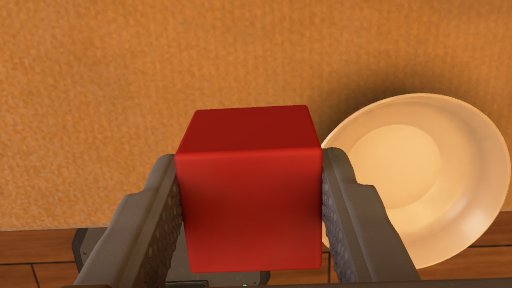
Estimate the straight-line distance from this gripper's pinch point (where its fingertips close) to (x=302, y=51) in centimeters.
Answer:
23.5

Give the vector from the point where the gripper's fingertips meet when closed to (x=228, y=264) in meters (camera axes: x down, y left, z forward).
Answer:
(0.033, 0.009, -0.007)

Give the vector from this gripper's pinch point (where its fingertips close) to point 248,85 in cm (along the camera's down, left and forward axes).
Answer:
(-6.5, 0.5, 22.4)

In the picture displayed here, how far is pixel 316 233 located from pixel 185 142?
0.187ft

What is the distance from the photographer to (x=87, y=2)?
1.179 feet

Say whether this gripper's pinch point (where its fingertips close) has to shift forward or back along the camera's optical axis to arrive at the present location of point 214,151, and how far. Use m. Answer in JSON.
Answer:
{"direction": "back", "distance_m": 0.023}

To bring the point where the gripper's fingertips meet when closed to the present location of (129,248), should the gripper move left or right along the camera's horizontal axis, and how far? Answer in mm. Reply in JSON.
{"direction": "left", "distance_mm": 31}

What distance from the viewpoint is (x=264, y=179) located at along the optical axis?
0.467 feet

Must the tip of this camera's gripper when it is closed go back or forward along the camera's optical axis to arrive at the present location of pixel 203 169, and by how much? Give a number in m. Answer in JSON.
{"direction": "back", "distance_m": 0.022}

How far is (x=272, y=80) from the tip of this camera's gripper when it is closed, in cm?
23.3

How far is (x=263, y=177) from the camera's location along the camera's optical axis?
5.59 inches

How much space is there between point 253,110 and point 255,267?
64mm

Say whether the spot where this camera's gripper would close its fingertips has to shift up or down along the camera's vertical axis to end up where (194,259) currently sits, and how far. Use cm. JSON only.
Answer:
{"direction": "down", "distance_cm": 3.1}

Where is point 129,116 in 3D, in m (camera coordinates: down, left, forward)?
(-0.026, 0.121, 0.400)

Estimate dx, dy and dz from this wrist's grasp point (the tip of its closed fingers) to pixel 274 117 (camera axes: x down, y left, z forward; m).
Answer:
(-0.022, -0.009, 0.005)

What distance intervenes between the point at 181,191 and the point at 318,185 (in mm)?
47

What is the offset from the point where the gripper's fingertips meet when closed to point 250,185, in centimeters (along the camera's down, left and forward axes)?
(0.3, 0.0, -2.0)

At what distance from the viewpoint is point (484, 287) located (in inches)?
2.84

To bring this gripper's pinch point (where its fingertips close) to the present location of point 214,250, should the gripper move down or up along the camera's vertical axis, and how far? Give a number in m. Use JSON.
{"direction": "down", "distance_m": 0.027}

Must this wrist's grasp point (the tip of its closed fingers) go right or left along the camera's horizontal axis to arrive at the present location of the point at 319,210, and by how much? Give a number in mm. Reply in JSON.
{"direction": "right", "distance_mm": 24}
